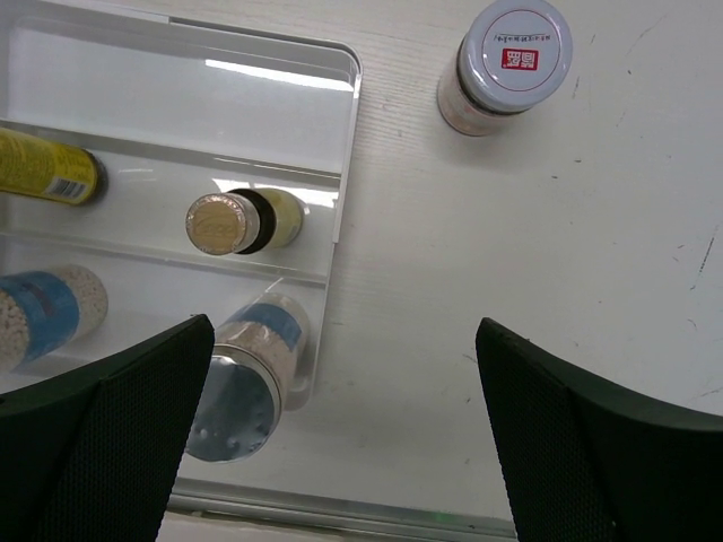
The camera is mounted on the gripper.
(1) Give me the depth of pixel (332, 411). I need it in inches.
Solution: ~14.7 in.
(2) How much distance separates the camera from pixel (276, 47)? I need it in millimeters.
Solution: ~307 mm.
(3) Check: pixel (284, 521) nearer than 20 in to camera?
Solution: Yes.
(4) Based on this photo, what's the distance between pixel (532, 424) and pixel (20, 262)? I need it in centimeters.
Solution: ~40.2 cm.
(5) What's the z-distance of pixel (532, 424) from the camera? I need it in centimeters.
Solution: ~10.1 cm.
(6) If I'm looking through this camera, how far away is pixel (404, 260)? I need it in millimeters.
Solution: ~358 mm.
